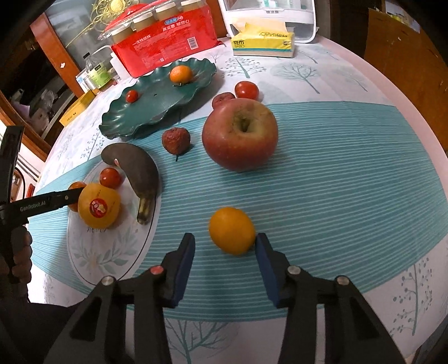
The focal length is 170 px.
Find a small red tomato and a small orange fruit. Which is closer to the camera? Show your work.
Small red tomato: pixel (245, 89), depth ≈ 18.4 cm
Small orange fruit: pixel (231, 228), depth ≈ 11.2 cm
Comparison: 11.2 < 18.4
Closer: small orange fruit
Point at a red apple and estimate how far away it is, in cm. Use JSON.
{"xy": [240, 132], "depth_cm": 11.9}
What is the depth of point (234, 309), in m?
0.110
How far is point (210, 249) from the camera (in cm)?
13.6
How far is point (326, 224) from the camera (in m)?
0.122
